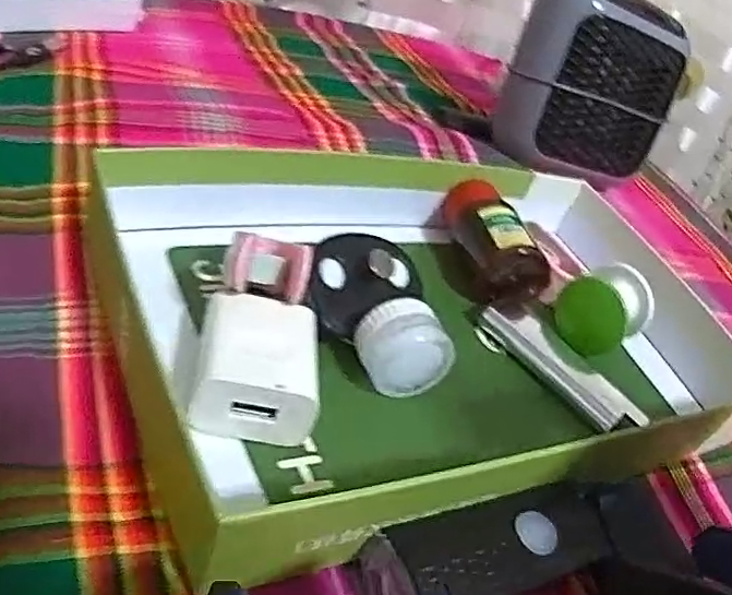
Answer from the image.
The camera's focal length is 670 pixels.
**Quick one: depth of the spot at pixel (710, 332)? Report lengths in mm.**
271 mm

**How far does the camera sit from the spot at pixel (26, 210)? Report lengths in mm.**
227 mm

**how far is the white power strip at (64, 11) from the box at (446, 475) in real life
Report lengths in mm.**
385 mm

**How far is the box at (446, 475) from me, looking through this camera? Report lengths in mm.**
146 mm

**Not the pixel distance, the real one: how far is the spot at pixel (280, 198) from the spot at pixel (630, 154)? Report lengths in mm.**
262 mm

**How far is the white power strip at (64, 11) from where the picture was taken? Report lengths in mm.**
375 mm

